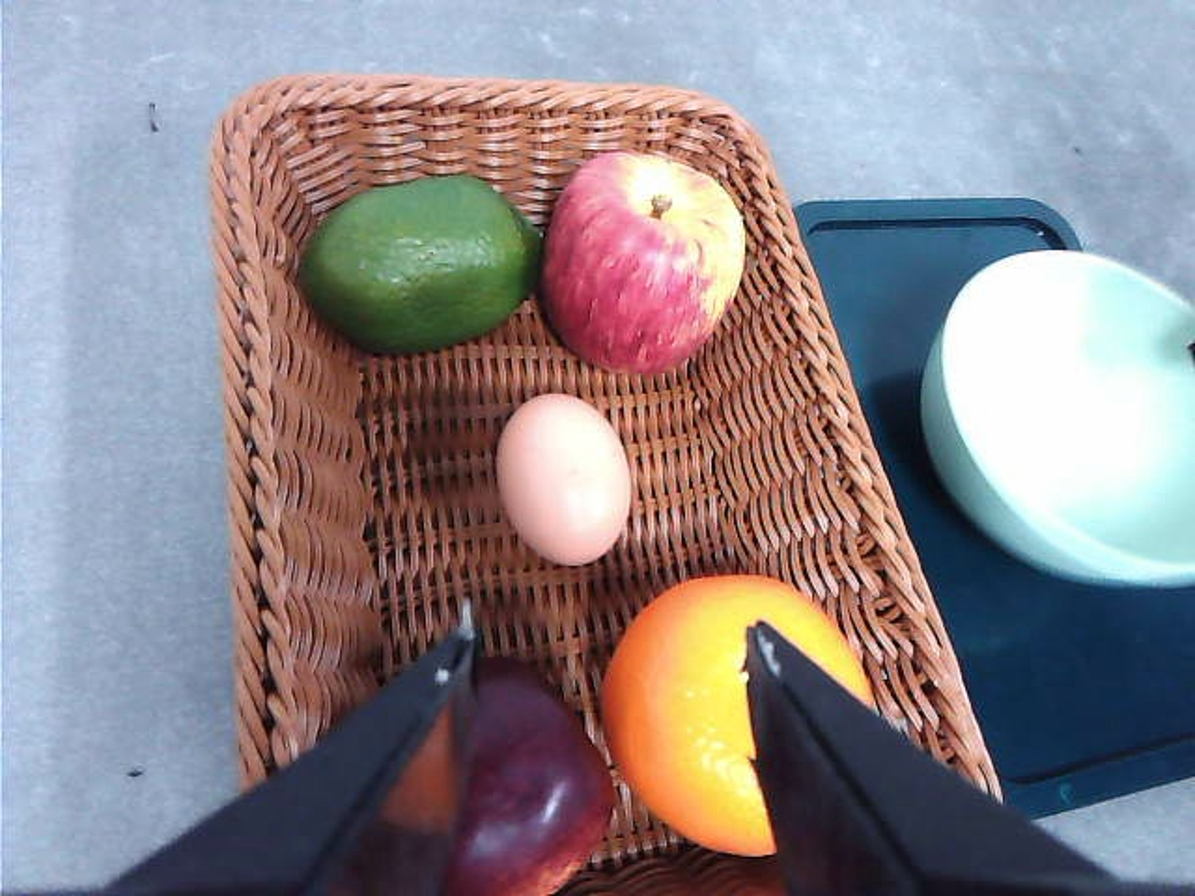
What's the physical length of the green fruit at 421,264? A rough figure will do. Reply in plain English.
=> About 82 millimetres, I think.
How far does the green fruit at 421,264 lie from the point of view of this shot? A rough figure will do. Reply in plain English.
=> It's 273 millimetres away.
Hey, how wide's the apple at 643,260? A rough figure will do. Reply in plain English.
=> roughly 69 millimetres
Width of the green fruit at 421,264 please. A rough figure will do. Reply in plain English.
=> Roughly 56 millimetres.
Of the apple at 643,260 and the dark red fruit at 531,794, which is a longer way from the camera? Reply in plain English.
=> That's the apple.
